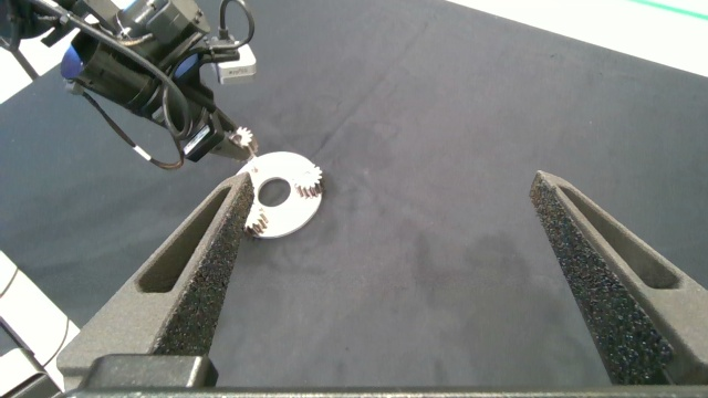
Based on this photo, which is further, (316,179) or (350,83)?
(350,83)

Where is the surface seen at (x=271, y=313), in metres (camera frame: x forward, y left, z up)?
(0.438, 0.106, -0.139)

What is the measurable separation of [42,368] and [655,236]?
77.1 cm

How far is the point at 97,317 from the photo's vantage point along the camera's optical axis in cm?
7.1

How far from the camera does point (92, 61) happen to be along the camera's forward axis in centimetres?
31.2

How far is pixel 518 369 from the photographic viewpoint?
38.4 cm

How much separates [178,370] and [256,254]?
1.412 ft

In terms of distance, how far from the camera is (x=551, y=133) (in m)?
0.529

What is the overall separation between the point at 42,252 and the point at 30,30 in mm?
344

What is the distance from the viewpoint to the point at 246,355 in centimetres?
41.6

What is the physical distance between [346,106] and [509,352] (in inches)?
16.56

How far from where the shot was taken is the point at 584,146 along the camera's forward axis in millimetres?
513

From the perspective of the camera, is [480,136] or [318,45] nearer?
[480,136]

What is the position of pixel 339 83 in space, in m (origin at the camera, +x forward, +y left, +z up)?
(0.618, 0.034, 0.201)

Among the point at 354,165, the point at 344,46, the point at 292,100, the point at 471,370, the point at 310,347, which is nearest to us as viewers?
the point at 471,370

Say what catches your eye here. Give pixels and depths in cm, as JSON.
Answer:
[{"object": "disc", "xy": [281, 210], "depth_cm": 49.9}]

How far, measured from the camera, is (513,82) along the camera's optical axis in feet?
1.913

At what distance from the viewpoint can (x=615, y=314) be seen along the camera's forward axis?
8.2 centimetres
